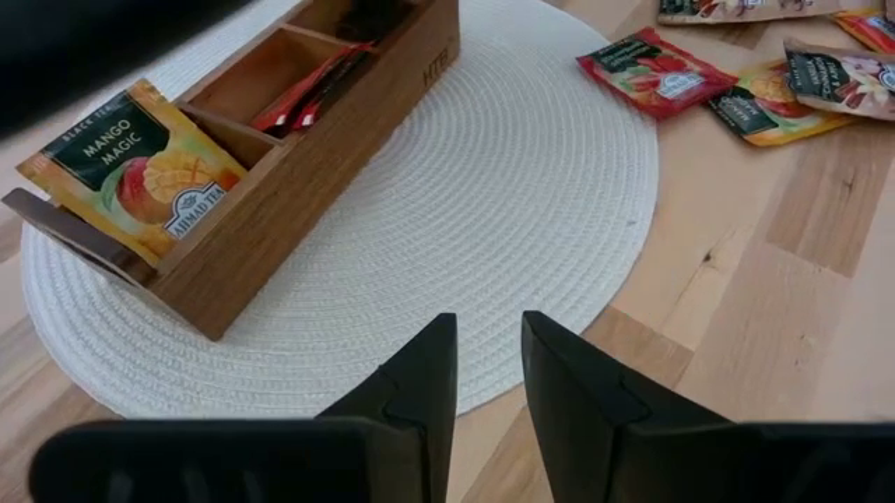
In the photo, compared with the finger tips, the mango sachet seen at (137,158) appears higher.
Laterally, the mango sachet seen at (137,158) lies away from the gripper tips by 15.4 cm left.
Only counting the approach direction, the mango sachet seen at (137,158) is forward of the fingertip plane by 11.1 cm.
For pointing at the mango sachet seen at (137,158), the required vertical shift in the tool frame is up.
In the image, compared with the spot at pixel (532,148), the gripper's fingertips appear lower.
